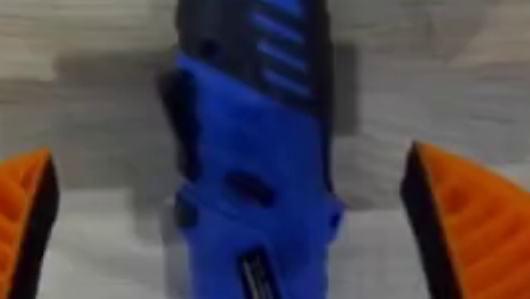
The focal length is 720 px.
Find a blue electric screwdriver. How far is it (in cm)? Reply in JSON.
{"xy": [246, 90], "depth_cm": 21.4}
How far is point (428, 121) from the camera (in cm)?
26.3
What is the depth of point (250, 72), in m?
0.213
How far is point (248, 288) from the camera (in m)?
0.229
